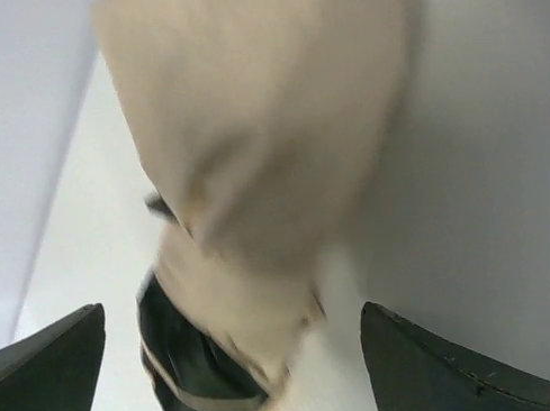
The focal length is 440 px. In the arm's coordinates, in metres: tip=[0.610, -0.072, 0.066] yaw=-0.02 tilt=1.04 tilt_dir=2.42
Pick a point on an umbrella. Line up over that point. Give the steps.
Umbrella: pixel (232, 329)
Spot straight below the gripper: (232, 313)
Offset right in the picture: about 0.003 m
Offset up in the picture: about -0.004 m
Picture right, in the arm's axes = (cos(yaw), sin(yaw)) = (cos(-0.02), sin(-0.02)) = (1.000, -0.020)
Picture up, in the arm's axes = (-sin(yaw), cos(yaw)) = (0.020, 1.000)
Move = offset right * picture right + offset up * picture up = 0.003 * (1.000, -0.020) + (-0.004) * (0.020, 1.000) = (0.003, -0.004) m
New position = tip + move = (0.610, -0.072) + (0.003, -0.004) = (0.613, -0.076) m
Length of the move = sqrt(0.003^2 + (-0.004)^2) = 0.005 m
Lined up already (within 0.02 m)? 0.005 < 0.02, so yes
